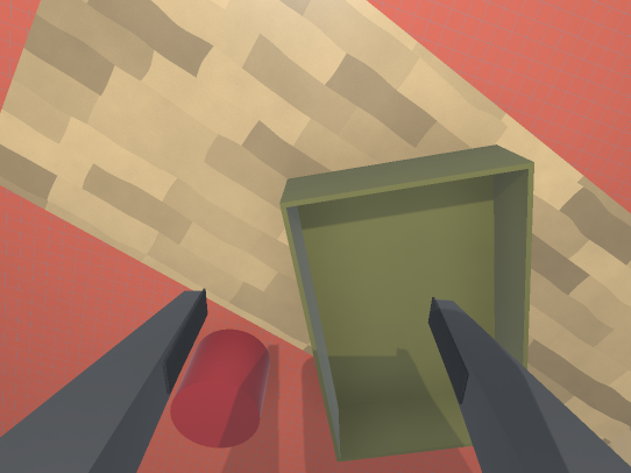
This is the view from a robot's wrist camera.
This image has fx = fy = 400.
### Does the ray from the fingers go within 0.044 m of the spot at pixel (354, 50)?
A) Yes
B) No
B

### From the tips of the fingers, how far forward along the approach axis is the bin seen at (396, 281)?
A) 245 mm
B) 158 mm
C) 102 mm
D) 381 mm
B

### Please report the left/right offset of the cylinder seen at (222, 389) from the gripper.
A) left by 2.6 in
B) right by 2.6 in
A

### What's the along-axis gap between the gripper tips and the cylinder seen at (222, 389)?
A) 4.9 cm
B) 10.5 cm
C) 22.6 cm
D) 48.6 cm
B

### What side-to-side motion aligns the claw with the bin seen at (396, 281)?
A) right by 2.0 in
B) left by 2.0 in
A

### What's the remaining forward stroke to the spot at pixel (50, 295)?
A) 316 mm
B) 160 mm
B

